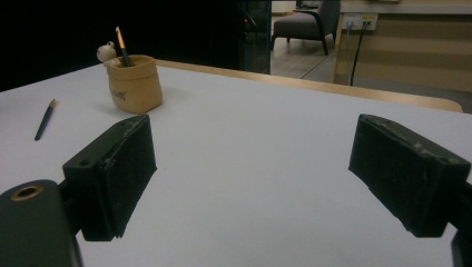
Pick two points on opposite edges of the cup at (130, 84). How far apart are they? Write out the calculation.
Physical size ~ 7.9 cm
Endpoints: (109, 89), (158, 79)
Apparent size = sqrt((158 - 109)**2 + (89 - 79)**2) = 50 px
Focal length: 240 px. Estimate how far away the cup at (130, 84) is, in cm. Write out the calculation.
Depth = focal length * physical size / apparent size = 240 * 7.9 / 50 = 37.9 cm
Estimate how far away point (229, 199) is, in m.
0.226
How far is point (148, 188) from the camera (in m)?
0.244
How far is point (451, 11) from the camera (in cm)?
109.9
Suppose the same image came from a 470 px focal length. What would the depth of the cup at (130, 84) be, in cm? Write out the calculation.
Depth = focal length * physical size / apparent size = 470 * 7.9 / 50 = 74.3 cm
